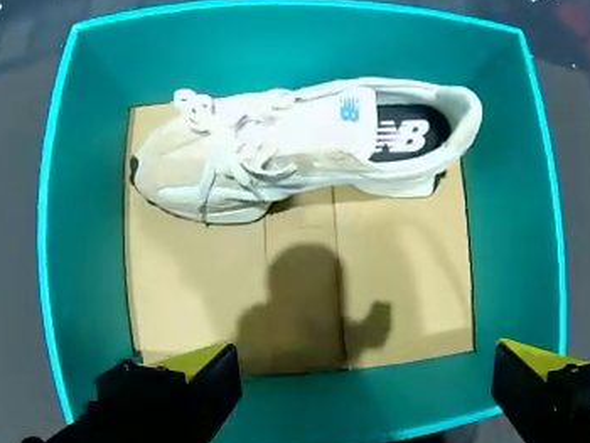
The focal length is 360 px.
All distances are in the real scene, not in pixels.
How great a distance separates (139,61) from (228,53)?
0.260 ft

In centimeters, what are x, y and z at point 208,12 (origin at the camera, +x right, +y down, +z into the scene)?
(-6.8, -14.6, 21.8)

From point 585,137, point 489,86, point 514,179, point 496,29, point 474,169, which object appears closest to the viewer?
point 496,29

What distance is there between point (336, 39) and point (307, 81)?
68mm

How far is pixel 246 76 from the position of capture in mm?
307

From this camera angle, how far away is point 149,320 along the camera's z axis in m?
0.319

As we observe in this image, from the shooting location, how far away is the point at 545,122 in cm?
21.8

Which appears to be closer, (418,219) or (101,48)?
(101,48)

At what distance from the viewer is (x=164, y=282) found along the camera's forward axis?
32.4 cm

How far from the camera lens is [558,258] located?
0.207m

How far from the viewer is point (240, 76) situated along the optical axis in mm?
305

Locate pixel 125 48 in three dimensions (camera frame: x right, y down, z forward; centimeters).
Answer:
(-14.3, -13.6, 24.1)

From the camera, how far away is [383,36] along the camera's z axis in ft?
0.823

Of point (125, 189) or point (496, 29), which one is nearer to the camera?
point (496, 29)

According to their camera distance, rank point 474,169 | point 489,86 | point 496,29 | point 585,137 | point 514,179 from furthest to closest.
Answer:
point 585,137
point 474,169
point 489,86
point 514,179
point 496,29

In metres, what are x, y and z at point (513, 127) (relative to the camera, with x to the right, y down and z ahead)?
(0.181, -0.082, 0.253)

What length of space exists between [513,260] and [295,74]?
257 mm

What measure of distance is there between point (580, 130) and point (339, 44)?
0.387 meters

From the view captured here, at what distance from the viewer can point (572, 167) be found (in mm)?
370

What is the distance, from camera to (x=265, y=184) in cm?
25.7

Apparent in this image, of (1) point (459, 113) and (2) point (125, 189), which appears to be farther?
(2) point (125, 189)

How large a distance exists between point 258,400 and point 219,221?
0.157m

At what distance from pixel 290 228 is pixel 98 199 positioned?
7.05 inches
